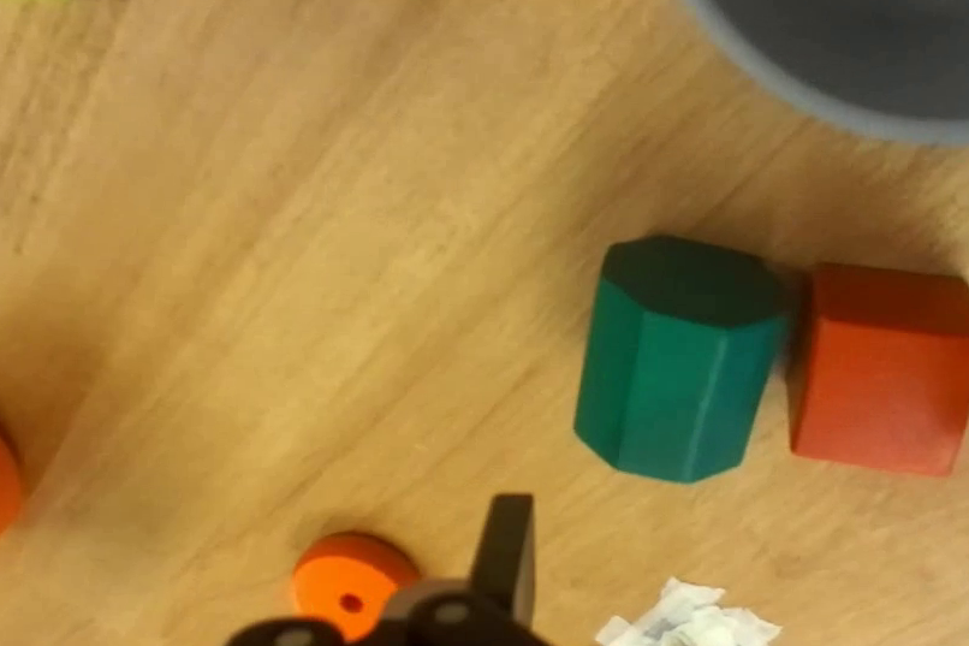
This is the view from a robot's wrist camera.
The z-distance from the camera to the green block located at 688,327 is 0.160 m.
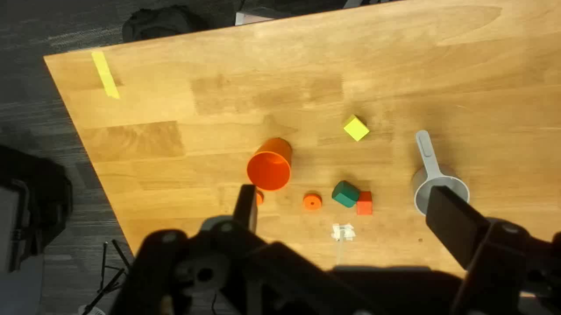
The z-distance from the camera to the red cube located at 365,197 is 0.603 m.
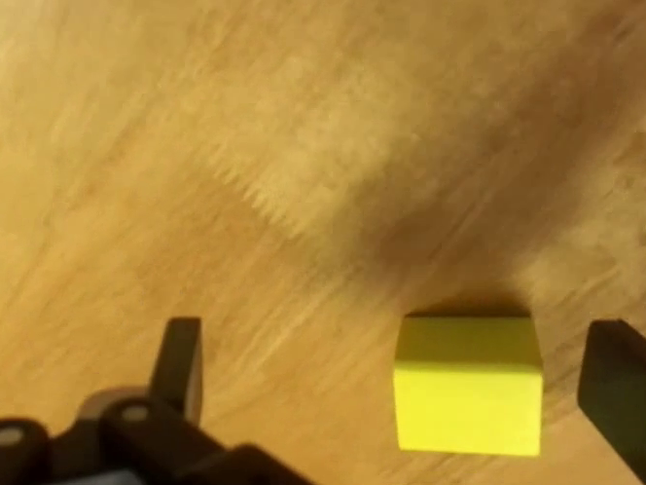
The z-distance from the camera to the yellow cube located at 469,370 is 0.167 m.
